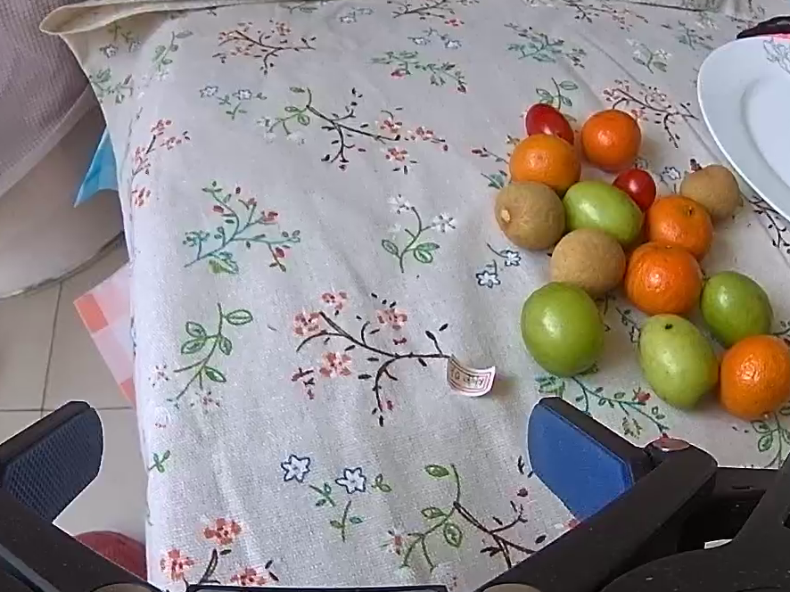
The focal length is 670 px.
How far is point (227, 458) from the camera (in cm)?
20.8
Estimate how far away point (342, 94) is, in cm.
32.9
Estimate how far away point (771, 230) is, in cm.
27.0
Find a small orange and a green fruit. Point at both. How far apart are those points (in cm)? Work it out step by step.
Small orange: at (756, 368), depth ≈ 19.3 cm
Green fruit: at (563, 332), depth ≈ 21.4 cm
Offset across the image ≈ 7.0 cm
Depth offset = 21.4 - 19.3 = 2.1 cm
Total distance = √(offset across the image² + depth offset²) = √(7.0² + 2.1²) = 7.3 cm
